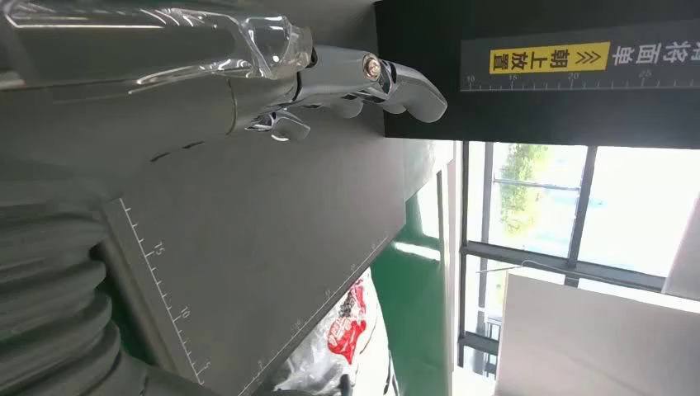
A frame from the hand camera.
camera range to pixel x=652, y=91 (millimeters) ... 256
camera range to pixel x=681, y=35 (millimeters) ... 240
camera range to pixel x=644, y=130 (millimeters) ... 264
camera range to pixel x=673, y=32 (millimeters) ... 241
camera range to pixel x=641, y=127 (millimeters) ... 264
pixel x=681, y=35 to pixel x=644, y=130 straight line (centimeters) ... 6.5
